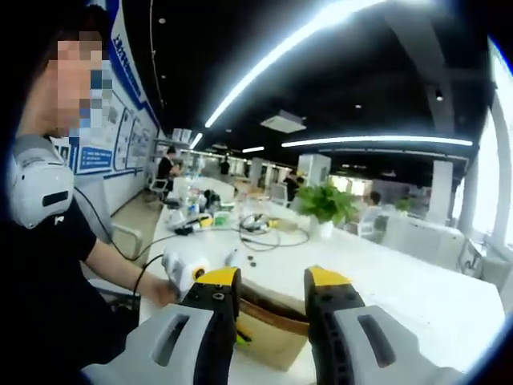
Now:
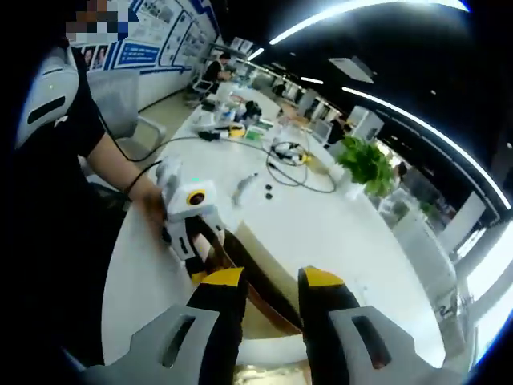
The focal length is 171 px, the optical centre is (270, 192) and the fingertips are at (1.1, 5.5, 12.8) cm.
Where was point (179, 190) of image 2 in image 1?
[186, 269]
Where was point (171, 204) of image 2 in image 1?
[181, 282]
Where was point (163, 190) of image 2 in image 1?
[171, 276]
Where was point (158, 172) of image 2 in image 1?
[164, 262]
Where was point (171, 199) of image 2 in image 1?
[180, 279]
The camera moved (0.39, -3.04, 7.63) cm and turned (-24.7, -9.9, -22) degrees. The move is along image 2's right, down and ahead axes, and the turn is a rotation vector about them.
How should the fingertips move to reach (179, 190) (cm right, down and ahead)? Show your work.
Same point in image 1: (186, 269)
Lens distortion: too large to triangulate
Depth by eye ≈ 18.3 cm
Right of the camera ≈ -10.8 cm
Down from the camera ≈ -0.2 cm
From the fingertips = (right, down, depth) - fingertips = (-10.8, -0.2, 18.3) - (1.1, 5.5, 12.8) = (-11.9, -5.7, 5.5) cm
If I closed now, would that point be between the fingertips? no
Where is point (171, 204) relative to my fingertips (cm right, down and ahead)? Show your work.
Same point in image 1: (181, 282)
Lens distortion: too large to triangulate
Depth by eye ≈ 18.6 cm
Right of the camera ≈ -12.3 cm
Down from the camera ≈ 1.5 cm
From the fingertips = (right, down, depth) - fingertips = (-12.3, 1.5, 18.6) - (1.1, 5.5, 12.8) = (-13.4, -4.0, 5.8) cm
If I closed now, would that point be between the fingertips? no
